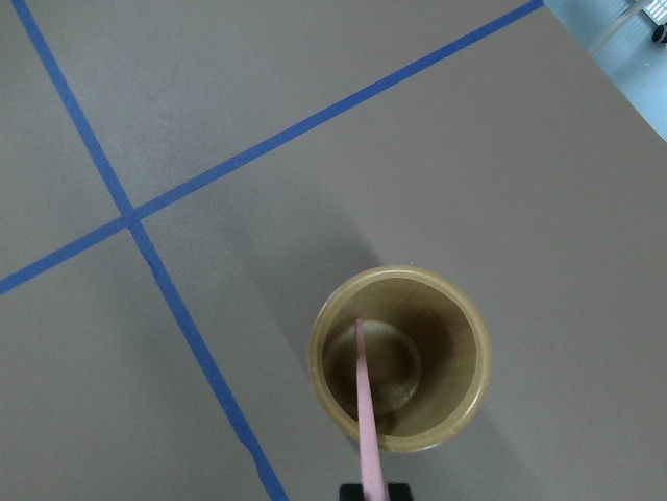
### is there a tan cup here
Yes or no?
yes

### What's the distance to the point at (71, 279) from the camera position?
about 0.350 metres

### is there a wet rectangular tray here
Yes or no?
no

